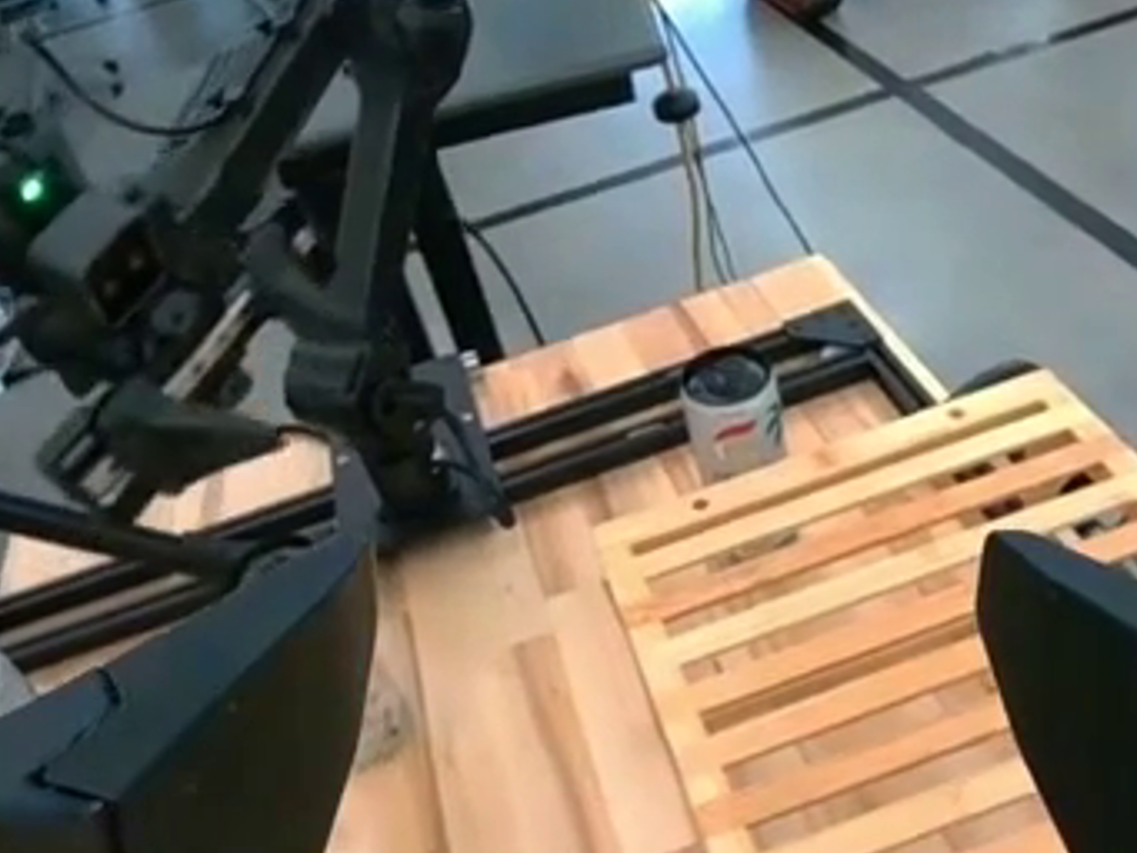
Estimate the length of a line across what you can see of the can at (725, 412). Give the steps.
True span ≈ 5.4 cm
Endpoints: (688, 422), (779, 400)
Apparent span = √((779 − 688)² + (422 − 400)²) = 94 px
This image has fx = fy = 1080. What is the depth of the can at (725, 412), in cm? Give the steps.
Distance = focal length × true span / apparent span = 1080 × 5.4 / 94 = 62.0 cm
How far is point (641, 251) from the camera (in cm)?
266.2
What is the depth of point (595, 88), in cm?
109.1
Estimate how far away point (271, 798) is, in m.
0.079
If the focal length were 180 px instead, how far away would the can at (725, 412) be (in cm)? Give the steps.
Distance = focal length × true span / apparent span = 180 × 5.4 / 94 = 10.3 cm
